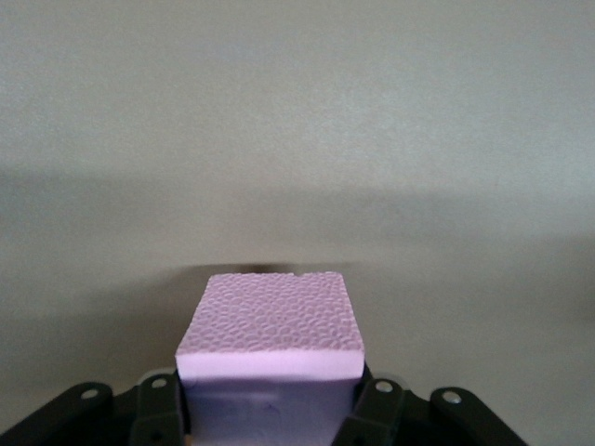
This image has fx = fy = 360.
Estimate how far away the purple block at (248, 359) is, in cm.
11.7
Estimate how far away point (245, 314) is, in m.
0.130
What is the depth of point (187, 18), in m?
0.170
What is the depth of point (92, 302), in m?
0.179
